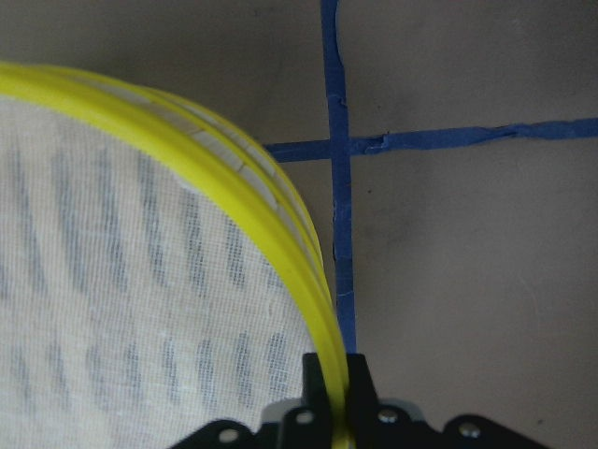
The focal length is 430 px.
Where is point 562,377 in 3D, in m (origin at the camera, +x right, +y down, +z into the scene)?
(0.164, 0.096, 0.272)

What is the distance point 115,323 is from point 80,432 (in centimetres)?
6.2

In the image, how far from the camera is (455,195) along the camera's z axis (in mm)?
237

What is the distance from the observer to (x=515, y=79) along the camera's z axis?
0.221 m

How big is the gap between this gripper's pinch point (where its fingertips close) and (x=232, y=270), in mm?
61

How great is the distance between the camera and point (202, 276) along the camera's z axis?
7.41 inches

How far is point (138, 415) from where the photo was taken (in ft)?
0.677

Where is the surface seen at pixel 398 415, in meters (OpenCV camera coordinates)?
(0.025, 0.050, 0.113)

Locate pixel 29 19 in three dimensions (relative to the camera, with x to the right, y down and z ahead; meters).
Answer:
(-0.130, -0.099, 0.207)

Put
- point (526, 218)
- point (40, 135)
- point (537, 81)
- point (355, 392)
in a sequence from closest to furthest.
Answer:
point (355, 392)
point (40, 135)
point (537, 81)
point (526, 218)

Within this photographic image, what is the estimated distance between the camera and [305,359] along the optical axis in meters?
0.154

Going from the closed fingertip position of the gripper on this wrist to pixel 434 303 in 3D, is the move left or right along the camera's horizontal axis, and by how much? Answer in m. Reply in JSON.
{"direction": "right", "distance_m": 0.067}

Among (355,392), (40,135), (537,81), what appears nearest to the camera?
(355,392)

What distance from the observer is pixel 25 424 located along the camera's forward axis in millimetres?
211

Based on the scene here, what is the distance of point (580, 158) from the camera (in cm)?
23.3

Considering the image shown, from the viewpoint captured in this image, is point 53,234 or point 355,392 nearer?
point 355,392

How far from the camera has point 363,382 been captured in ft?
0.444

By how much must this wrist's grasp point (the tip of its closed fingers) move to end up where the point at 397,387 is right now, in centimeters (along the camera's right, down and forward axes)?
(4.8, 4.4, 11.0)

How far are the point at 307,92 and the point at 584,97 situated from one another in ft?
0.471

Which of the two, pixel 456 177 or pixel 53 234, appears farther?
pixel 456 177

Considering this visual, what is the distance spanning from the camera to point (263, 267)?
178mm

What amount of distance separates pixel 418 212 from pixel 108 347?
17.1 cm

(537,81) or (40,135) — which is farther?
(537,81)

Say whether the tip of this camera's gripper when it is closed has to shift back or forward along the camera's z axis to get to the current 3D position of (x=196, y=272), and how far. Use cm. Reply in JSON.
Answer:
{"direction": "forward", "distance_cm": 2.8}

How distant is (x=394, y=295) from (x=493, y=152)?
0.095m

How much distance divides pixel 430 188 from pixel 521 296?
0.089 meters

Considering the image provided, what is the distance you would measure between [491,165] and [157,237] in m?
0.174
